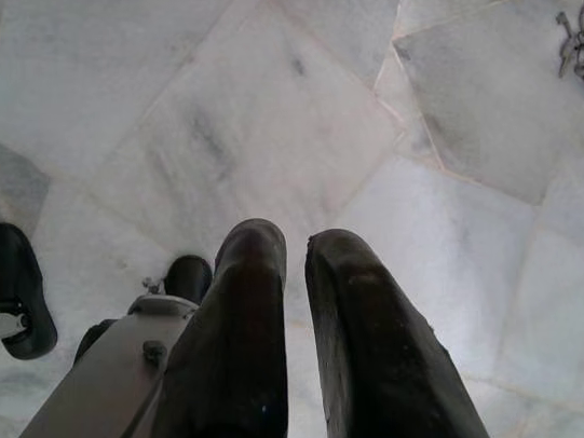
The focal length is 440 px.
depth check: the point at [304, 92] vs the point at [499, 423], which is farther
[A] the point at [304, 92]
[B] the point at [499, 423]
[B]
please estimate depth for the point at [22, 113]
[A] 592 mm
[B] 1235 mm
[A]
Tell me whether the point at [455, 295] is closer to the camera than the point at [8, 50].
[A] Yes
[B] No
[B]
